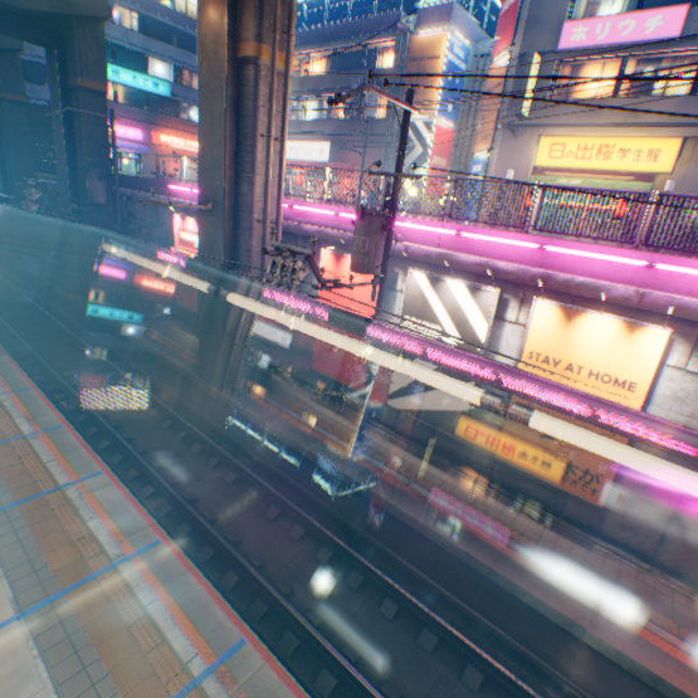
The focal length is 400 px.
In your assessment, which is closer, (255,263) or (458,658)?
(458,658)

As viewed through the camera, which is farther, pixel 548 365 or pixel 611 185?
pixel 611 185

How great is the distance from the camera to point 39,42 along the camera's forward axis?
19094 mm

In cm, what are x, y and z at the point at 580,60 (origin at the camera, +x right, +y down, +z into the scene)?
(1022, -1270, 1699)

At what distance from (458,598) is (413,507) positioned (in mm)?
2190

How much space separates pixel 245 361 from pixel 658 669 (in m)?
13.2

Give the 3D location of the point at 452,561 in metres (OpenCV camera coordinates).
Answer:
(2.50, 5.10, 9.71)

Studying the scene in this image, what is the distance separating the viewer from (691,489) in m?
1.41

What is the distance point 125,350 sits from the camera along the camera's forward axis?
65.8ft

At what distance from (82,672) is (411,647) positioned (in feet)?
19.2

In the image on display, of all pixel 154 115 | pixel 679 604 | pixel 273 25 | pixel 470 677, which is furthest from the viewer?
pixel 154 115

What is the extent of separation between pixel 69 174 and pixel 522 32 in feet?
77.0

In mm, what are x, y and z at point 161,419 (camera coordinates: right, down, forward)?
(-6932, 2600, 15377)

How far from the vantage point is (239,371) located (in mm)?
15030

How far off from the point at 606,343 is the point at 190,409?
1443 cm

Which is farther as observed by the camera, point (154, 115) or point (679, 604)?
point (154, 115)

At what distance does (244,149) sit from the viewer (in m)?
12.5

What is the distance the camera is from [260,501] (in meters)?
11.9

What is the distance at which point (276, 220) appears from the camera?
1348 cm

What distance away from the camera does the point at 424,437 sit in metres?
13.0

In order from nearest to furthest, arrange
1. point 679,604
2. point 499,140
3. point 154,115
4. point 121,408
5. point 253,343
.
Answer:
point 679,604 → point 253,343 → point 121,408 → point 499,140 → point 154,115

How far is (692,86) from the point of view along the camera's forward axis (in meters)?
14.8

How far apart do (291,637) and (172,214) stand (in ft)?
62.7
